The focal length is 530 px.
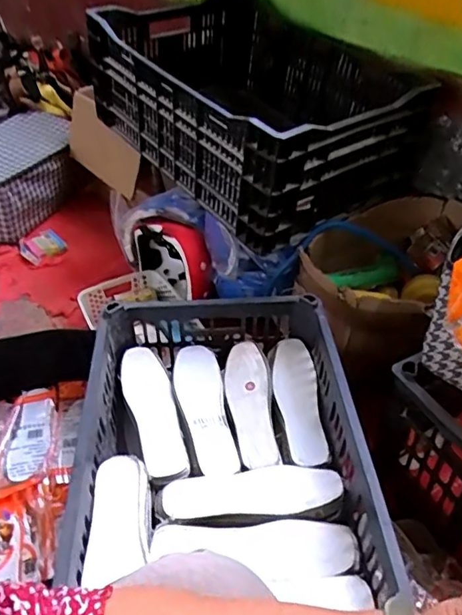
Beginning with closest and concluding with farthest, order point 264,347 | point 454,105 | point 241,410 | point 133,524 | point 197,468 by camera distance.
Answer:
point 133,524
point 197,468
point 241,410
point 264,347
point 454,105

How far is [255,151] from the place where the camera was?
80.0 centimetres

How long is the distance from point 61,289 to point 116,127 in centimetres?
44.3

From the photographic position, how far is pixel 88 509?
0.61m

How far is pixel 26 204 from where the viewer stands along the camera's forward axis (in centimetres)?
141.1

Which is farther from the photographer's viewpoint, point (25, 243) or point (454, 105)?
point (25, 243)

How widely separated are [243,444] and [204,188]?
484mm

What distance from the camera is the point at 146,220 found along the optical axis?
118.2 centimetres

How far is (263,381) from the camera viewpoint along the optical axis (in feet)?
2.75

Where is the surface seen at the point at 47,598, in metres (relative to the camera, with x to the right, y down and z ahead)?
(-0.094, 0.149, 0.275)

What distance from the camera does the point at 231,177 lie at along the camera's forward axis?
3.114 ft

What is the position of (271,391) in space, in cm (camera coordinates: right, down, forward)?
(6.3, 13.0, 83.0)

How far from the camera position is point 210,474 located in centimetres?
71.0

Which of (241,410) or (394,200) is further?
(394,200)

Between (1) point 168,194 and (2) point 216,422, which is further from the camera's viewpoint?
(1) point 168,194

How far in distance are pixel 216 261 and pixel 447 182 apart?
19.64 inches

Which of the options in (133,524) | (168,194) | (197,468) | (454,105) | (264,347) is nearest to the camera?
(133,524)

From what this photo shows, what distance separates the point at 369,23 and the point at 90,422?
901 millimetres

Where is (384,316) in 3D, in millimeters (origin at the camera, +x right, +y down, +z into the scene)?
(254, 15, 885)

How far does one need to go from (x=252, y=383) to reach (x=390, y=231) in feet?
1.54

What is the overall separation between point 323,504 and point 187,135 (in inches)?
25.19

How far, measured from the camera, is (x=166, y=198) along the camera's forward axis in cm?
116.6

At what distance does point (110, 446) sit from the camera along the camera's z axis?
2.480ft
